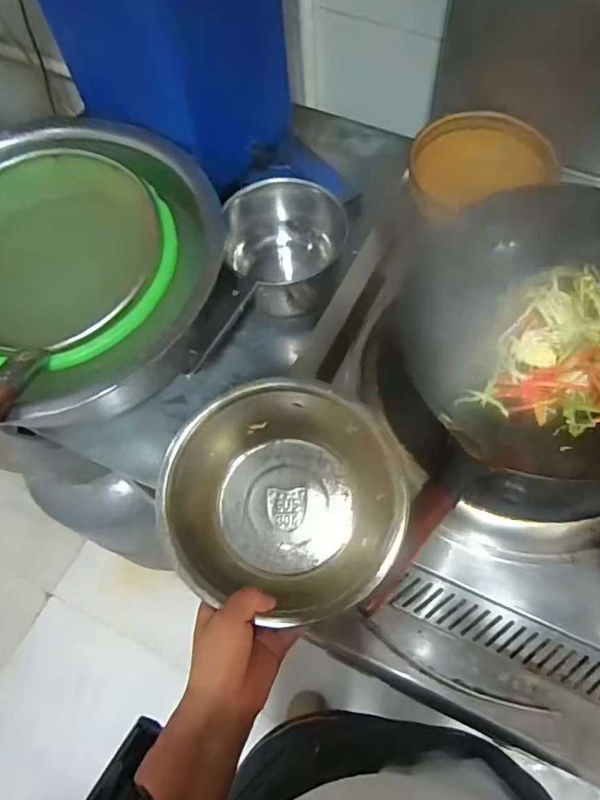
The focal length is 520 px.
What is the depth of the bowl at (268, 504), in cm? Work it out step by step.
Opposite edges: (156, 502), (409, 502)
Real span ~ 22.0 cm
Apparent span = 409 - 156 = 253 px
Depth = focal length * real span / apparent span = 520 * 22.0 / 253 = 45.2 cm
